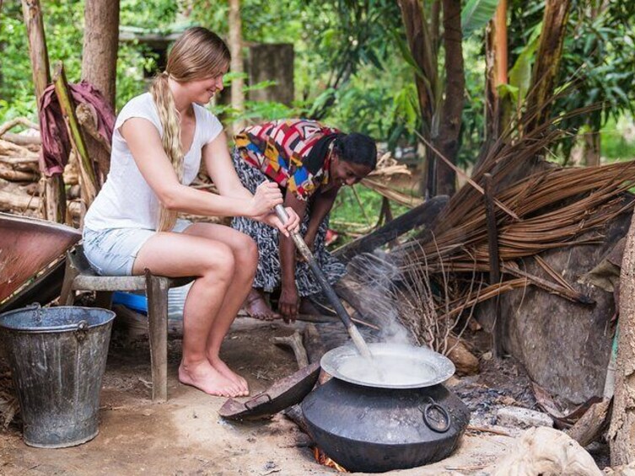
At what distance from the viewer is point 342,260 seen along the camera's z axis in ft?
16.3

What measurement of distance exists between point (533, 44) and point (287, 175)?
2634 millimetres

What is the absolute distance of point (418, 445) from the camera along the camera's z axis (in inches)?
105

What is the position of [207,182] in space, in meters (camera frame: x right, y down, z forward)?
(-0.78, -0.39, 5.57)

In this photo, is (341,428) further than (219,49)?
No

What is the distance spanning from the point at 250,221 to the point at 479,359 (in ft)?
4.82

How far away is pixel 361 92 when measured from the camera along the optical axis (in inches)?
340

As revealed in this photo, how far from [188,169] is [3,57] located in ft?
25.0

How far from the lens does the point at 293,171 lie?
3957 mm

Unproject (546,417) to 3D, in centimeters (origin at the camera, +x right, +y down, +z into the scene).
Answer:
(94, 73, 324)

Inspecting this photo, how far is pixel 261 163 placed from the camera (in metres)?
4.24

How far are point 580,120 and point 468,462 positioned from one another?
517 cm

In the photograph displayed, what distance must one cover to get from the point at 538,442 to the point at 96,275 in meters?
1.90

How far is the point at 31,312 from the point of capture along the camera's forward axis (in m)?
3.09

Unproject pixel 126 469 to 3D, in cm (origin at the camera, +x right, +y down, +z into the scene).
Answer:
(-67, 81, 277)

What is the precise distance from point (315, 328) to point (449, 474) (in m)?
1.82

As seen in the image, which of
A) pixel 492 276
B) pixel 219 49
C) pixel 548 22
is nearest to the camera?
pixel 219 49

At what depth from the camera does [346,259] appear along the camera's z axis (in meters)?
4.95

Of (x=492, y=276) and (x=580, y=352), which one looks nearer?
(x=580, y=352)

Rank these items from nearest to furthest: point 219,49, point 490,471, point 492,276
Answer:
point 490,471 < point 219,49 < point 492,276

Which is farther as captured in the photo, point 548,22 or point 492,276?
point 548,22

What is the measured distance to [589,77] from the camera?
22.9 feet

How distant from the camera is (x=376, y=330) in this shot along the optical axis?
13.7 feet
